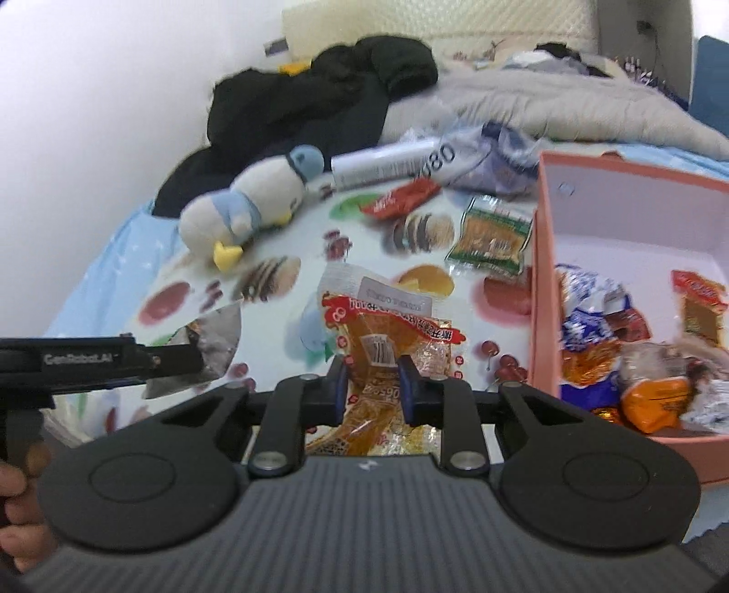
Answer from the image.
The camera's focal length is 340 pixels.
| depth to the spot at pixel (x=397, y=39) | 730 mm. |
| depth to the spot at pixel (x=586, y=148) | 566 mm. |
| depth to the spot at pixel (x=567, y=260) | 367 mm. |
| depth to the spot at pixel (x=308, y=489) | 49 mm. |
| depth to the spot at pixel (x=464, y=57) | 1522 mm. |
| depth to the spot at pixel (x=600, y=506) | 37 mm. |
